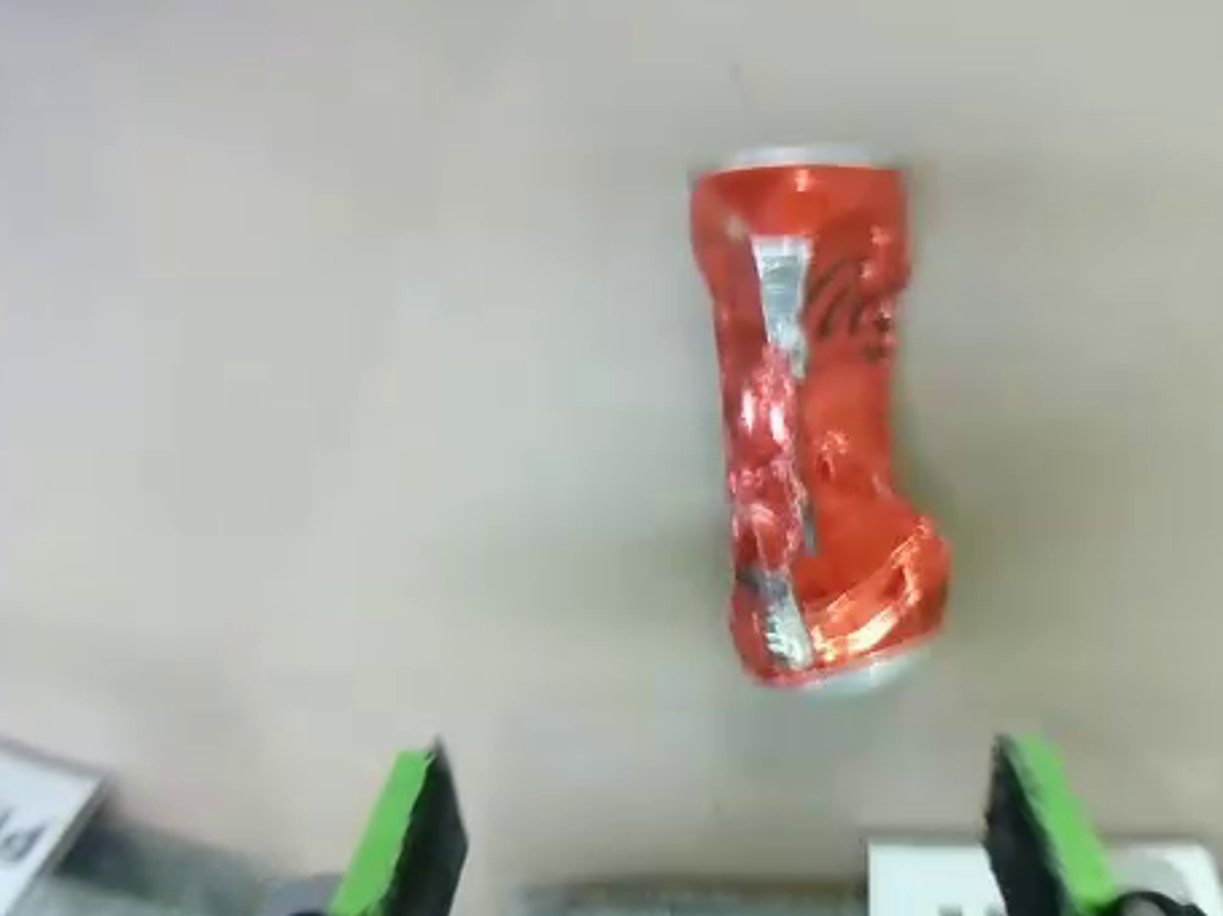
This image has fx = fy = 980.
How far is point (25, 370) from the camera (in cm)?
29.0
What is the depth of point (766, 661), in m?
0.231
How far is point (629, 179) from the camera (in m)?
0.257
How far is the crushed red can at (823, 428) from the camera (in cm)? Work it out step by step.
Real size ≈ 11.7 cm
Opposite edges: (797, 161), (848, 668)
Size in pixels = √((848 - 797)² + (668 - 161)²) = 510 px
Depth = focal length × real size / size in pixels = 980 × 11.7 / 510 = 22.5 cm
